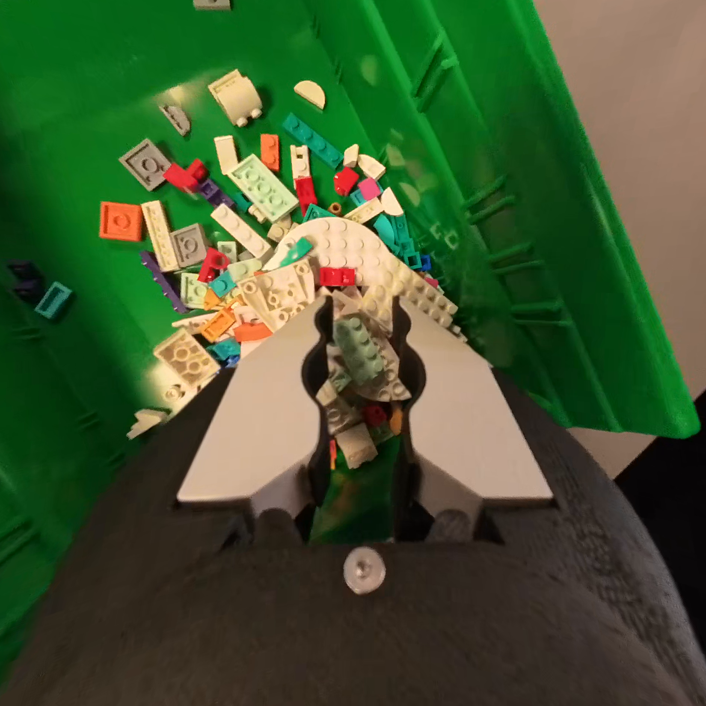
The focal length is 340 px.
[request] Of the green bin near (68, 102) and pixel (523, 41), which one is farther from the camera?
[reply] the green bin near (68, 102)
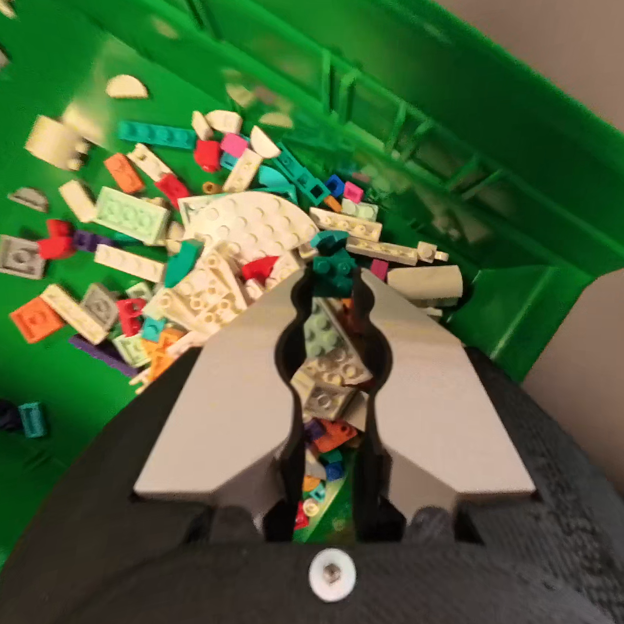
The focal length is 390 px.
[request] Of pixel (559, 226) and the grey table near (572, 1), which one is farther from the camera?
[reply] the grey table near (572, 1)
